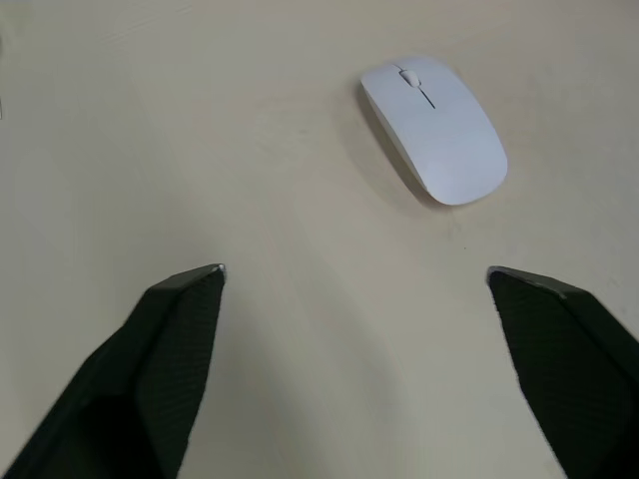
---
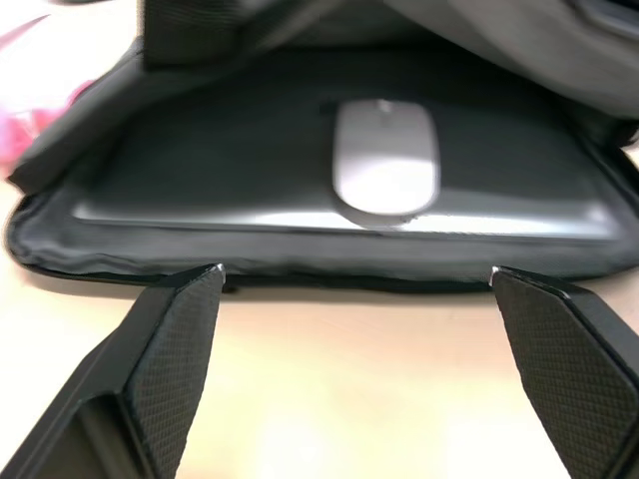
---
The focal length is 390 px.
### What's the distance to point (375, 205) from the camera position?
7 in

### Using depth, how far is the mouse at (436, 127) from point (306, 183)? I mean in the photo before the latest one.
3 in

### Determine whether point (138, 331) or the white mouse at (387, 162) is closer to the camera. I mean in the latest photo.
point (138, 331)

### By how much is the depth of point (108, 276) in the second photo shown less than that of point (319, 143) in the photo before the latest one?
2 in

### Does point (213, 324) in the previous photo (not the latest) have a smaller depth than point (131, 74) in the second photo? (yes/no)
yes

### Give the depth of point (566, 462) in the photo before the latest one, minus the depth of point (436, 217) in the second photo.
-5 in

